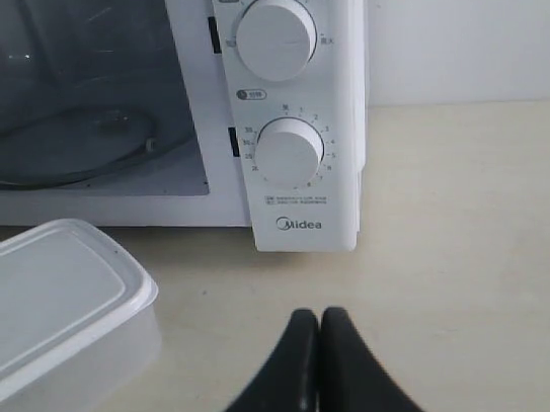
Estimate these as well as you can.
From the hand's current position, the container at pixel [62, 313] is to the left.
Relative to the camera, the container sits at a depth of 30.8 centimeters.
